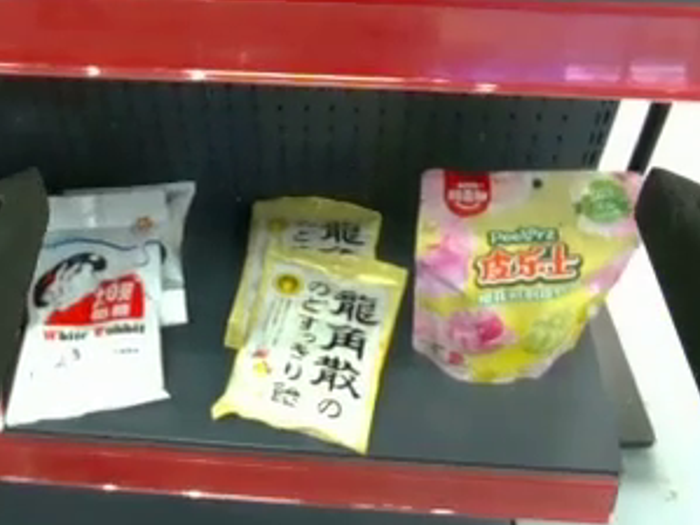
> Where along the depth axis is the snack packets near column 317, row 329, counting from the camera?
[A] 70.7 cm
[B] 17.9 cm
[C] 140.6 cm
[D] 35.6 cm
[A]
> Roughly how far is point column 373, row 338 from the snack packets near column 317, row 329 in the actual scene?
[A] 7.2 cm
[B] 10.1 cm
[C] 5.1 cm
[C]
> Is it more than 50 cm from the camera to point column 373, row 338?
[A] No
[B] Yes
[B]
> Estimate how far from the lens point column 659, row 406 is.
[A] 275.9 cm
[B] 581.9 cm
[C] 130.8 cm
[C]
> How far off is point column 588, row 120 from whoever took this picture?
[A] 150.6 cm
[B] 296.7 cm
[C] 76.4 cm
[C]
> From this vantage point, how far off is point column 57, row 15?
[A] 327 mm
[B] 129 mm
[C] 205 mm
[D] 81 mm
[A]
